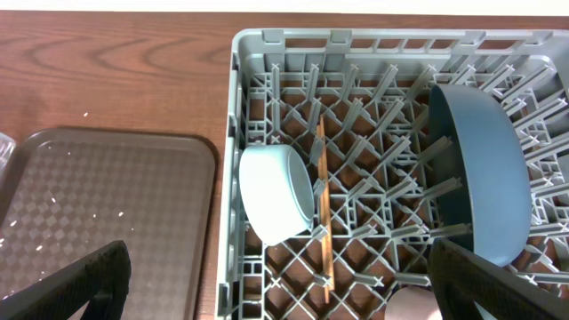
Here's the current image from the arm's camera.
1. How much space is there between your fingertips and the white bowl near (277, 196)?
19.8 cm
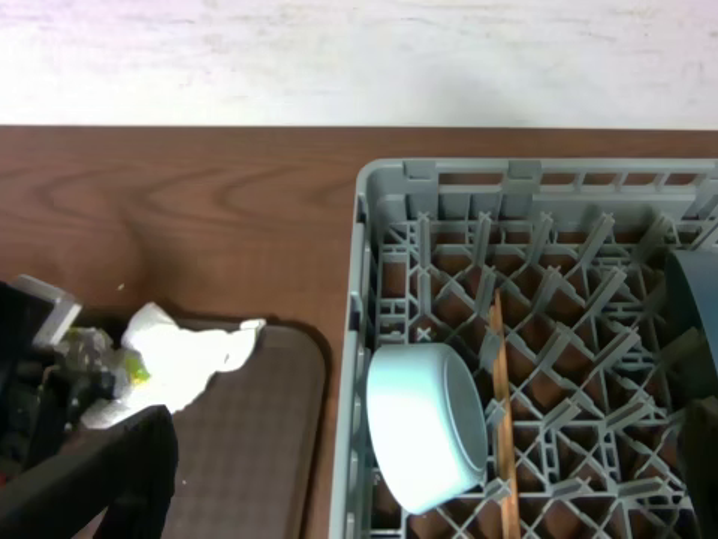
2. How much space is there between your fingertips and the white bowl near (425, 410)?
21.9 cm
